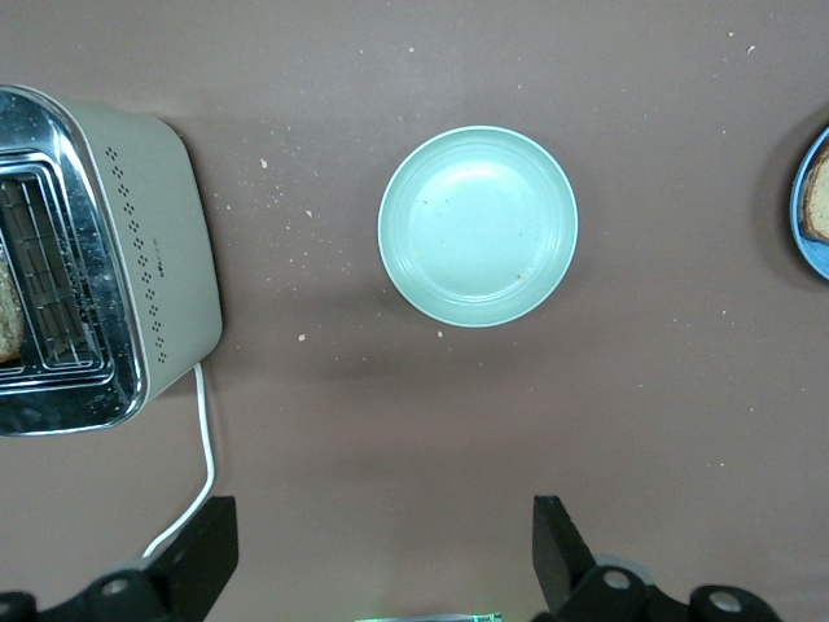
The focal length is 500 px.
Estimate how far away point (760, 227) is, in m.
0.521
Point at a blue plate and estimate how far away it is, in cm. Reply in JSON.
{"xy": [810, 246], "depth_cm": 51.8}
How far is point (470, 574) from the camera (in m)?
0.638
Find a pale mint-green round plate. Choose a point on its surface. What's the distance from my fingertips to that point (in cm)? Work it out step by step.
Where the fingertips would meet: pixel (387, 506), depth ≈ 16.4 cm
Pale mint-green round plate: pixel (479, 219), depth ≈ 51.4 cm
Ahead = object depth - fingertip depth = 51.4 - 16.4 = 35.0 cm
Right of the fingertips ≈ 7.3 cm
Down from the fingertips ≈ -16.1 cm
Distance = sqrt(ahead^2 + right^2 + down^2) = sqrt(35.0^2 + 7.3^2 + (-16.1)^2) = 39.2 cm
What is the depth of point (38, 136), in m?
0.323
